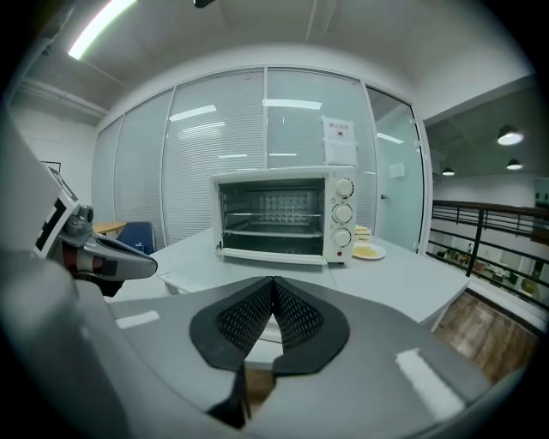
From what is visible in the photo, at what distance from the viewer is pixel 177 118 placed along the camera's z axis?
961 millimetres

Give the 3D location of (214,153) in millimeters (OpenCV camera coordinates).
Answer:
(-553, -547, 1022)

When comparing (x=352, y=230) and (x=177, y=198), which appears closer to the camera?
(x=352, y=230)

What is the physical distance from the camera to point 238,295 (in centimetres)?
7.6

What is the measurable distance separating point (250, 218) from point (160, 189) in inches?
46.09

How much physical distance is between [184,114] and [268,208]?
1.41m

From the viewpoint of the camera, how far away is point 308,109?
97.4cm

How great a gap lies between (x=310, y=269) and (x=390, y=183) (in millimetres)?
1492

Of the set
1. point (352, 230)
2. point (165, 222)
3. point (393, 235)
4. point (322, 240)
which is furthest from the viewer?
point (393, 235)

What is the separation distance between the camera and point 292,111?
981 millimetres

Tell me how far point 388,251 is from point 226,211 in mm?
602

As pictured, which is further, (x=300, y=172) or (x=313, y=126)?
(x=313, y=126)

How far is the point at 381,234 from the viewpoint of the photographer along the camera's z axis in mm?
1234

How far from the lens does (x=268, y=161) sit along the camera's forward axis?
1.04 m

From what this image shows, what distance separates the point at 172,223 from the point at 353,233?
4.837ft

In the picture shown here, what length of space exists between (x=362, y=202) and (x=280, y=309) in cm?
128.9

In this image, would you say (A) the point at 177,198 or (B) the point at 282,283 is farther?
(A) the point at 177,198

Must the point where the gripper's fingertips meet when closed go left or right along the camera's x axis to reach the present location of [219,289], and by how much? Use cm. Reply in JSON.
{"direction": "left", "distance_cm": 3.4}

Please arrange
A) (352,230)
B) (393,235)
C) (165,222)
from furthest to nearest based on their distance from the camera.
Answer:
(393,235) > (165,222) > (352,230)

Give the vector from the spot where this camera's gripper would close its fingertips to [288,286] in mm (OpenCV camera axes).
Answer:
(17, 3, -15)

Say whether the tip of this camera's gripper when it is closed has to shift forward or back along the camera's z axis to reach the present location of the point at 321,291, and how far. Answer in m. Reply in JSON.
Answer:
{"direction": "back", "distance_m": 0.024}

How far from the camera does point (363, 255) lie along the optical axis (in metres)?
0.36

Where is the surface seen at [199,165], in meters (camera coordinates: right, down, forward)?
(-0.698, -0.450, 1.033)

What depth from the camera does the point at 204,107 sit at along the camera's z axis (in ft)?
3.14

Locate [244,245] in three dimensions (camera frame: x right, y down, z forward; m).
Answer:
(-0.113, 0.114, 0.454)

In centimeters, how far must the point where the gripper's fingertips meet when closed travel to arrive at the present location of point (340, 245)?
26.1

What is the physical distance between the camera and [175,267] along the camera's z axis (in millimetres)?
315
